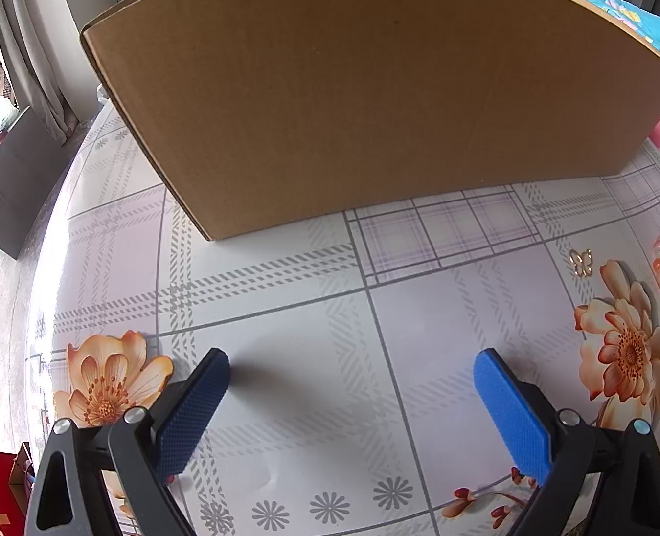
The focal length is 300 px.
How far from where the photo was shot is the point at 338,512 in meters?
0.087

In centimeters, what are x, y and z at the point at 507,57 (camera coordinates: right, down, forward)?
(5.7, -7.1, 6.9)

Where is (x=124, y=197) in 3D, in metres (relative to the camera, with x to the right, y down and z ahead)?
(-0.137, -0.047, 0.161)

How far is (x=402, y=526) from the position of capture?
0.081 meters

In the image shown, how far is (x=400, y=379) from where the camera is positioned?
0.356ft

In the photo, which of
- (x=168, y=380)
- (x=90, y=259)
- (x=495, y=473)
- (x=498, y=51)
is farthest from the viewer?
(x=90, y=259)

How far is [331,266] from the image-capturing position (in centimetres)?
13.1

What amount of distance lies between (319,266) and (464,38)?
0.346 ft

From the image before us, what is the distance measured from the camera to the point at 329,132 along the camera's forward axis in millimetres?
95

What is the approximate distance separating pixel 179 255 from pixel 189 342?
0.150 feet

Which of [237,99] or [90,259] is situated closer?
[237,99]

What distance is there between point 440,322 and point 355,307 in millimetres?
36

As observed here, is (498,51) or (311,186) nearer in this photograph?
(498,51)

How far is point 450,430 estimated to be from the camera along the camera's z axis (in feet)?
0.320

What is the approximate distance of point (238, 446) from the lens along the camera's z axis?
0.100m

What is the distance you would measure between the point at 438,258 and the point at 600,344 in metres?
0.101

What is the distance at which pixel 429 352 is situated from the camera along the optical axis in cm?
11.2
